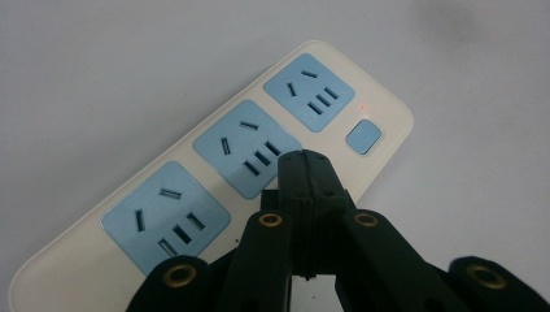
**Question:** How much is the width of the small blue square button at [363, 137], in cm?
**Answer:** 1.2

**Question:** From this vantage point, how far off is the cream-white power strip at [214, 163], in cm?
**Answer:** 11.2

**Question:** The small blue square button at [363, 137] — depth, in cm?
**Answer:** 12.9

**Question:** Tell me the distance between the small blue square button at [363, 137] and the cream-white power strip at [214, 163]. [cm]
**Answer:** 6.8

